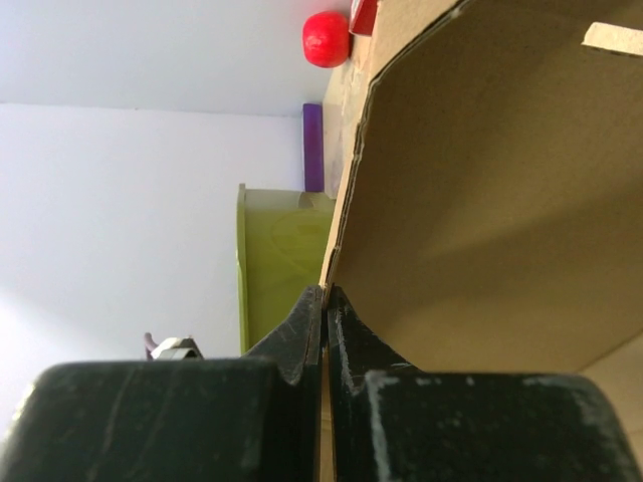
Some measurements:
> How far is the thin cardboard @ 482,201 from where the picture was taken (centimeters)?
14.7 cm
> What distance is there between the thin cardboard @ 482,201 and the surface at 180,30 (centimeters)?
63.8 cm
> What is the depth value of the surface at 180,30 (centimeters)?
61.3 cm
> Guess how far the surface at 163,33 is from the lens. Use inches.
24.3 in
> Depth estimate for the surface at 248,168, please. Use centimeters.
85.3 cm
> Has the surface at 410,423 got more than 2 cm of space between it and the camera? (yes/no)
yes
